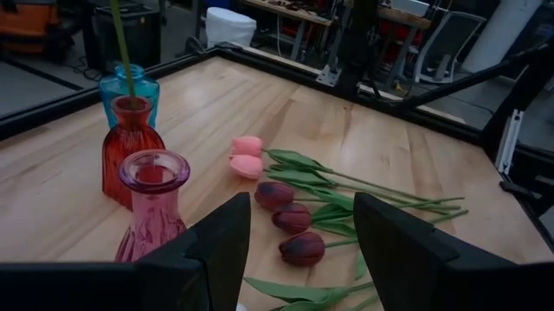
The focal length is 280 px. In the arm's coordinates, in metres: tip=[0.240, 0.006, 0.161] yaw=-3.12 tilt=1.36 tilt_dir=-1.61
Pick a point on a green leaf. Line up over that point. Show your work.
Green leaf: pixel (335, 227)
Going straight down, the gripper lands: below the image
Offset right in the image: about 0.107 m
Offset up in the image: about 0.165 m
Image right, in the arm's axes = (cos(yaw), sin(yaw)) = (cos(-3.12), sin(-3.12)) = (-1.000, -0.022)
Image up, in the arm's axes = (-sin(yaw), cos(yaw)) = (0.022, -1.000)
Move = offset right * image right + offset up * image up = 0.107 * (-1.000, -0.022) + 0.165 * (0.022, -1.000) = (-0.103, -0.167) m
Goal = tip + move = (0.240, 0.006) + (-0.103, -0.167) = (0.137, -0.161) m
Distance to move = sqrt((-0.103)^2 + (-0.167)^2) = 0.196 m
Already lined up (within 0.02 m)? 0.196 >= 0.02, so no
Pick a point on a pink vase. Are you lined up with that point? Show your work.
Pink vase: pixel (154, 169)
Going straight down, the gripper lands: below the image
Offset right in the image: about -0.070 m
Offset up in the image: about 0.039 m
Image right, in the arm's axes = (cos(yaw), sin(yaw)) = (cos(-3.12), sin(-3.12)) = (-1.000, -0.022)
Image up, in the arm's axes = (-sin(yaw), cos(yaw)) = (0.022, -1.000)
Move = offset right * image right + offset up * image up = -0.070 * (-1.000, -0.022) + 0.039 * (0.022, -1.000) = (0.071, -0.037) m
Goal = tip + move = (0.240, 0.006) + (0.071, -0.037) = (0.311, -0.031) m
Distance to move = sqrt(0.071^2 + (-0.037)^2) = 0.080 m
Lined up (within 0.02 m)? 0.080 >= 0.02, so no
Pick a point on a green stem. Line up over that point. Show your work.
Green stem: pixel (344, 242)
Going straight down, the gripper lands: below the image
Offset right in the image: about 0.114 m
Offset up in the image: about 0.142 m
Image right, in the arm's axes = (cos(yaw), sin(yaw)) = (cos(-3.12), sin(-3.12)) = (-1.000, -0.022)
Image up, in the arm's axes = (-sin(yaw), cos(yaw)) = (0.022, -1.000)
Move = offset right * image right + offset up * image up = 0.114 * (-1.000, -0.022) + 0.142 * (0.022, -1.000) = (-0.111, -0.145) m
Goal = tip + move = (0.240, 0.006) + (-0.111, -0.145) = (0.129, -0.139) m
Distance to move = sqrt((-0.111)^2 + (-0.145)^2) = 0.183 m
Already lined up (within 0.02 m)? 0.183 >= 0.02, so no
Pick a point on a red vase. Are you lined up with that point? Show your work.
Red vase: pixel (132, 137)
Going straight down, the gripper lands: below the image
Offset right in the image: about -0.132 m
Offset up in the image: about 0.155 m
Image right, in the arm's axes = (cos(yaw), sin(yaw)) = (cos(-3.12), sin(-3.12)) = (-1.000, -0.022)
Image up, in the arm's axes = (-sin(yaw), cos(yaw)) = (0.022, -1.000)
Move = offset right * image right + offset up * image up = -0.132 * (-1.000, -0.022) + 0.155 * (0.022, -1.000) = (0.135, -0.152) m
Goal = tip + move = (0.240, 0.006) + (0.135, -0.152) = (0.375, -0.146) m
Distance to move = sqrt(0.135^2 + (-0.152)^2) = 0.203 m
Lined up (within 0.02 m)? 0.203 >= 0.02, so no
